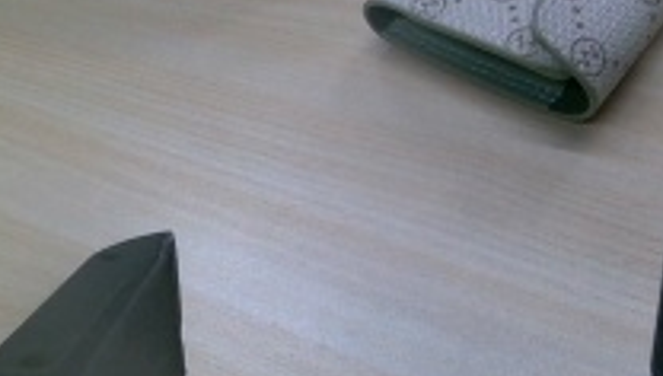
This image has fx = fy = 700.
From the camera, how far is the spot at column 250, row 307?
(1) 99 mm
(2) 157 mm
2

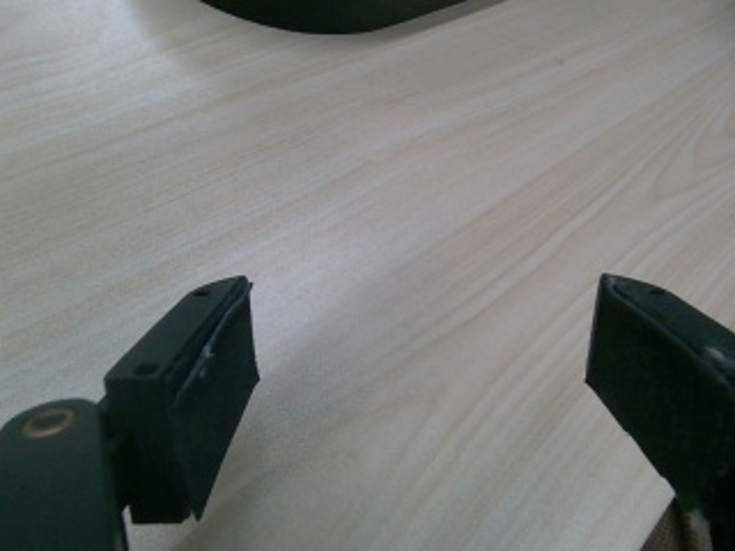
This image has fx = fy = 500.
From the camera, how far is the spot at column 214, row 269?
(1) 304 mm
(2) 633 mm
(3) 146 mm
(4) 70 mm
3

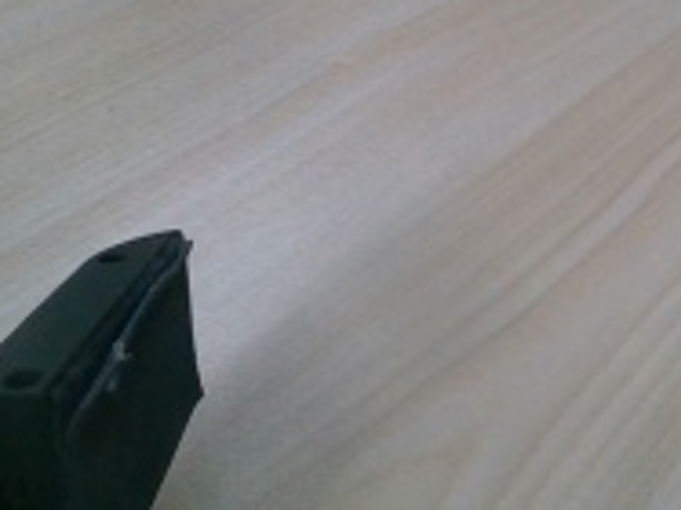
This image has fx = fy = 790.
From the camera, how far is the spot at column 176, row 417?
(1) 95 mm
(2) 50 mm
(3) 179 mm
1

